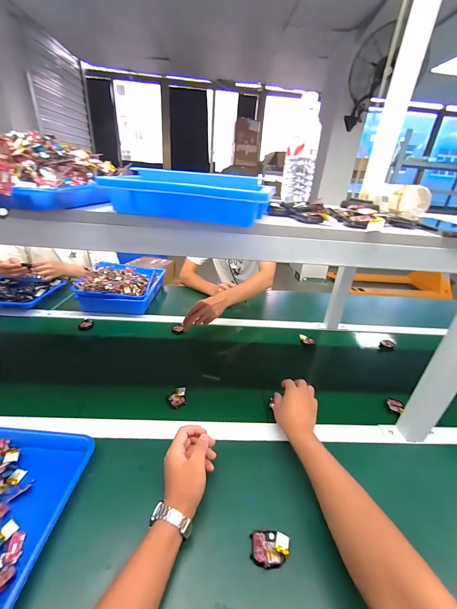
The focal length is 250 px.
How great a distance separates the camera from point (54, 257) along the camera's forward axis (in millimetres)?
1151

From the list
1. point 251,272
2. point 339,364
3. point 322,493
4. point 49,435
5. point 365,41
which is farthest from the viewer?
point 365,41

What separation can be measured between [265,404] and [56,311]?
75.8cm

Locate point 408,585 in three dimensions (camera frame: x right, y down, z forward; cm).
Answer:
(18.5, 29.0, 26.1)

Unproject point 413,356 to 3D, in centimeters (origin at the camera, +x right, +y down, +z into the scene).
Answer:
(54.3, 15.3, 74.5)

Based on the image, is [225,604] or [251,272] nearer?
[225,604]

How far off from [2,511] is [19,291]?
754mm

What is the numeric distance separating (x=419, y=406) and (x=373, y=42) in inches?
90.59

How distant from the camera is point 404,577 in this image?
26.7 cm

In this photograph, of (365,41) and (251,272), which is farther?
(365,41)

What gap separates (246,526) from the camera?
0.381 metres

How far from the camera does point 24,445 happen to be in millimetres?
443

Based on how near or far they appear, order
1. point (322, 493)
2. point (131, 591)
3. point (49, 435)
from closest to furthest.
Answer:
point (131, 591)
point (322, 493)
point (49, 435)

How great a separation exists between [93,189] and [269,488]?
1.703 feet

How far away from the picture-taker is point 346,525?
33.3cm

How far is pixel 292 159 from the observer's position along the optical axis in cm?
58.5

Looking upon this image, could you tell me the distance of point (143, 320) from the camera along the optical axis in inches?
35.82

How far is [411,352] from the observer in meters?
0.749

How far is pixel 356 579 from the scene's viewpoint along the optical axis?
0.303m

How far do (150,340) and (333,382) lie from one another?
68.1 cm

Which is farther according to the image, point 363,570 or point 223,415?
point 223,415

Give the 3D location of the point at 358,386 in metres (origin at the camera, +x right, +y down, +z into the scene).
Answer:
(0.460, 0.291, 0.896)

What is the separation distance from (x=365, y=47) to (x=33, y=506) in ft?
8.903
